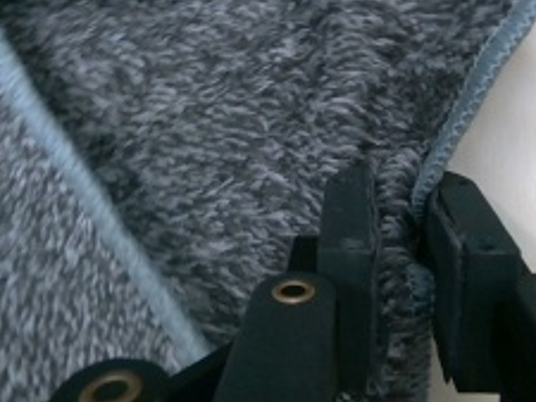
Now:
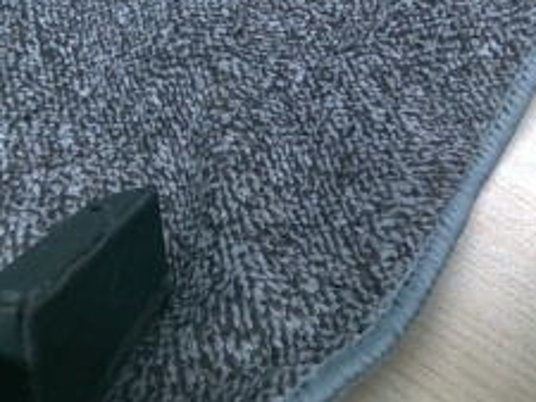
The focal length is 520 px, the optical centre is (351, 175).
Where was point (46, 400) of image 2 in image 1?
on the gripper
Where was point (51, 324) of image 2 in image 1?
on the gripper
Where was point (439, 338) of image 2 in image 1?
out of view
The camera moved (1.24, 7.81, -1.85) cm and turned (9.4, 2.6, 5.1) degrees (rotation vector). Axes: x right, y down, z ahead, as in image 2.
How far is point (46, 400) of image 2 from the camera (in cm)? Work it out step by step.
Match in image 1: it moves with the camera, so can't triangulate
Depth by eye ≈ 5.7 cm
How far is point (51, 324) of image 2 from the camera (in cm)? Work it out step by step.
Match in image 1: it moves with the camera, so can't triangulate
Depth by eye ≈ 5.7 cm
